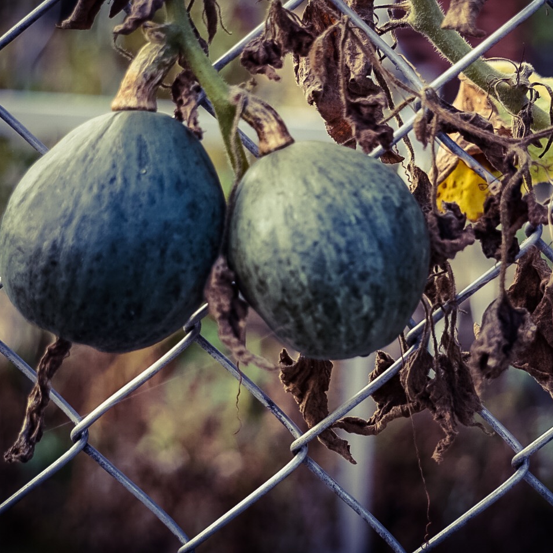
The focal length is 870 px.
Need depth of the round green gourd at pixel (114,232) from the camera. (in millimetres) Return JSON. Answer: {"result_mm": 244}
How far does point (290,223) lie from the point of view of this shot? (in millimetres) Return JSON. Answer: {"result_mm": 243}
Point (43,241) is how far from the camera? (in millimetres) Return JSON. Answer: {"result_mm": 248}
